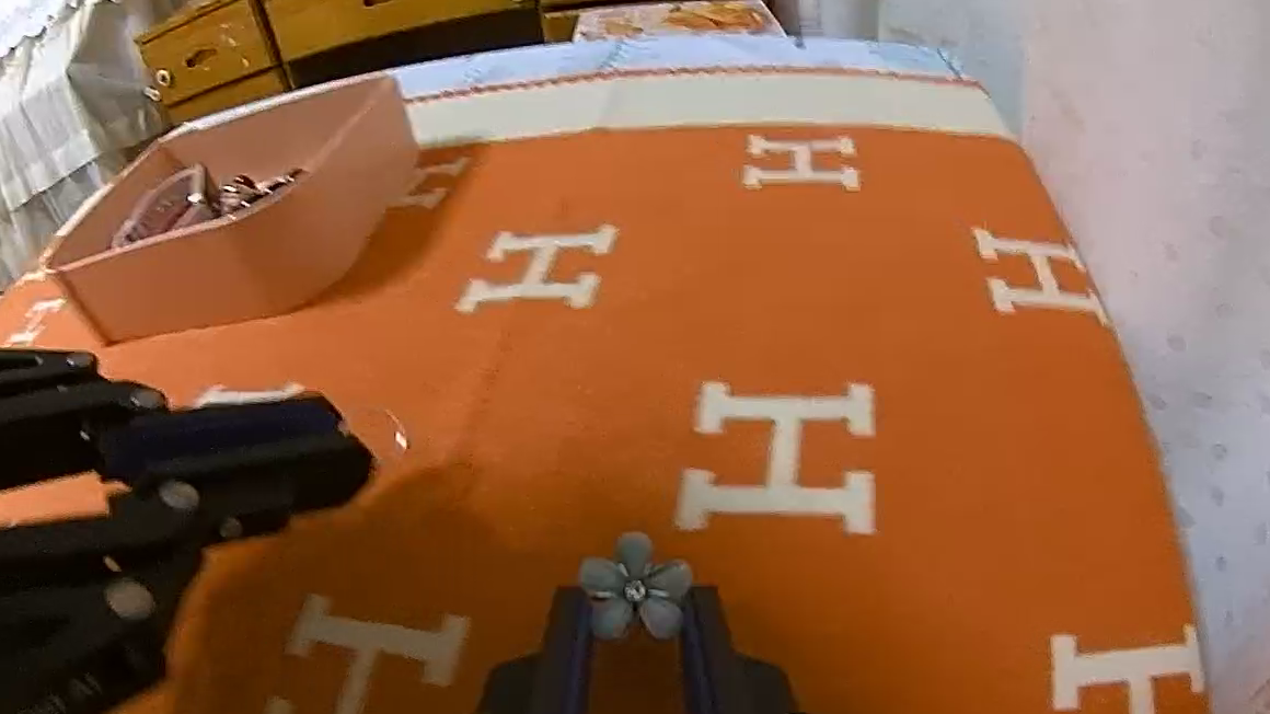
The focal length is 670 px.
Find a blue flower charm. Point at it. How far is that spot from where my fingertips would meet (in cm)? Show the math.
Where the fingertips would meet: pixel (639, 616), depth ~ 12.9 cm
Blue flower charm: pixel (627, 589), depth ~ 12.4 cm
Forward = object depth - fingertip depth = 12.4 - 12.9 = -0.5 cm
Right of the fingertips ~ -0.2 cm
Down from the fingertips ~ -0.7 cm
Total distance = sqrt(forward**2 + right**2 + down**2) = sqrt((-0.5)**2 + (-0.2)**2 + (-0.7)**2) = 0.9 cm
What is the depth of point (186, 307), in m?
0.229
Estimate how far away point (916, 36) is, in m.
0.395
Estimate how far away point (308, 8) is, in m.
0.871
